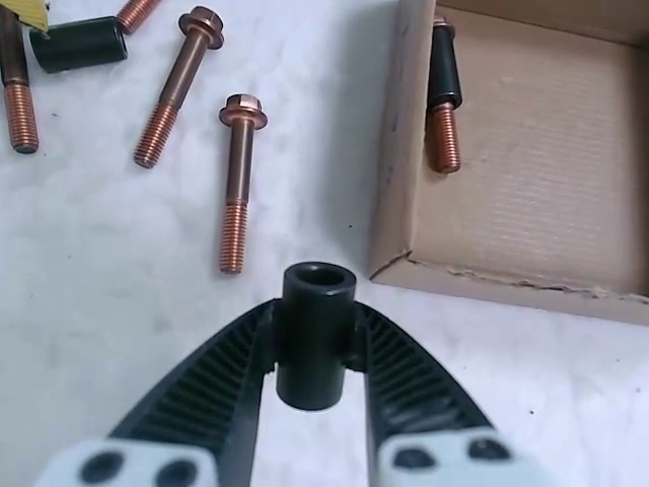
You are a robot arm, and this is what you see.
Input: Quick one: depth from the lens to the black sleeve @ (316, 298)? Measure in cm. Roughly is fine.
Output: 12 cm
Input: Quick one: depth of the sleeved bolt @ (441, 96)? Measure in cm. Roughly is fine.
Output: 20 cm
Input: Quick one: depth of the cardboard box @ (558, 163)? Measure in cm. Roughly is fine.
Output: 22 cm
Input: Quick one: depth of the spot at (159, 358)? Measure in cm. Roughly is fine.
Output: 18 cm
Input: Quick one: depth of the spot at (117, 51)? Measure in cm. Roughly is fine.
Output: 19 cm
